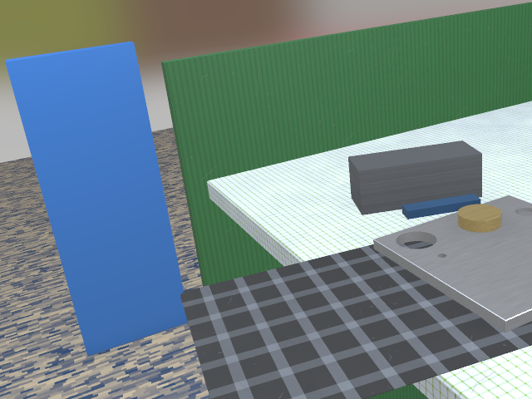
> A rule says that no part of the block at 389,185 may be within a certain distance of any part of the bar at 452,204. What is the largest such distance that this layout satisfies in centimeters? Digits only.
0.9
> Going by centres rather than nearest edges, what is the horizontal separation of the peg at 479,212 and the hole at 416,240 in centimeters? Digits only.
7.2
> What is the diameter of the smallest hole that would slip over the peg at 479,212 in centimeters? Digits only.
4.3
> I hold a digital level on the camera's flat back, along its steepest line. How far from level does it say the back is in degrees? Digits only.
69
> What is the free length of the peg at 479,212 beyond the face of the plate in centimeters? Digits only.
1.2
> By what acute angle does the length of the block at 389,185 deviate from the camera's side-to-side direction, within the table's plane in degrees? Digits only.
5
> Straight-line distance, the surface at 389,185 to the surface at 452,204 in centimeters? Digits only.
7.3
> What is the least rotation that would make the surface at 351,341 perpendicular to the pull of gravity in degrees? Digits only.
0
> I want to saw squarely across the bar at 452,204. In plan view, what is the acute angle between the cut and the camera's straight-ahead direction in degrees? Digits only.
6
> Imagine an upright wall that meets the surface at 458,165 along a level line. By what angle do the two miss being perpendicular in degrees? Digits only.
90
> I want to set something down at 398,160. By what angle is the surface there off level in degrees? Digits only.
0
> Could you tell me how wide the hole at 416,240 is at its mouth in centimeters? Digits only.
4.0
